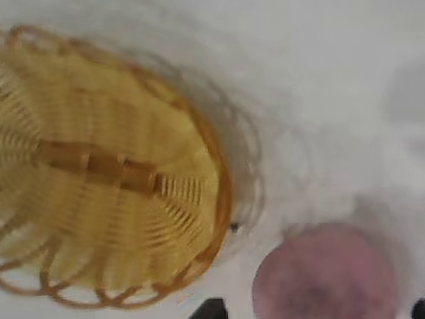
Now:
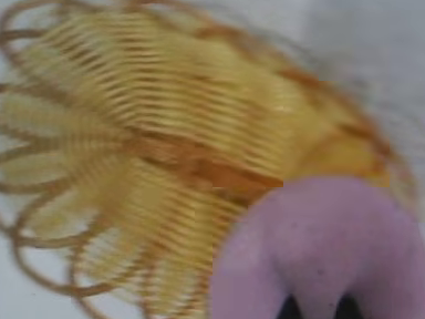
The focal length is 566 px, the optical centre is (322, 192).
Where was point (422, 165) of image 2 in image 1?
[257, 136]
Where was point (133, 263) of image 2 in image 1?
[41, 245]
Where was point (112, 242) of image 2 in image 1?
[25, 231]
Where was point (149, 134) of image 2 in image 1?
[52, 143]
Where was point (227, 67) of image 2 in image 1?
[85, 73]
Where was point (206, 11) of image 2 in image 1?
[87, 44]
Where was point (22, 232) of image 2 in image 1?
out of view
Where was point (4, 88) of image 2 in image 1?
out of view
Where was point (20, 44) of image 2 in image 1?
out of view
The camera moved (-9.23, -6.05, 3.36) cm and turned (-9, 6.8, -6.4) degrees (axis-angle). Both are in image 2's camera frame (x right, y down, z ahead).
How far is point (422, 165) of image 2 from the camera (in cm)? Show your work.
In image 1: (257, 136)
Lens distortion: small
Corrected for the turn = (257, 136) rotated by (9, -6.8, 6.4) degrees = (197, 31)
Shift in x = 197 - 422 = -225 px
Pixels from centre = 197 - 322 = -125 px
Depth = (focal length * move right - pixels from centre * move ahead) / shift = (566 * (-9.23) - (-125) * 3.36) / (-225) = (-5224.18 - (-420)) / (-225) = -4804.18 / (-225) = 21.4 cm
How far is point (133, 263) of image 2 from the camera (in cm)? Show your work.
In image 1: (41, 245)
Lens distortion: small
Corrected for the turn = (41, 245) rotated by (9, -6.8, 6.4) degrees = (-49, 119)
Shift in x = -49 - 133 = -182 px
Pixels from centre = -49 - 322 = -371 px
Depth = (focal length * move right - pixels from centre * move ahead) / shift = (566 * (-9.23) - (-371) * 3.36) / (-182) = (-5224.18 - (-1246.56)) / (-182) = -3977.62 / (-182) = 21.9 cm
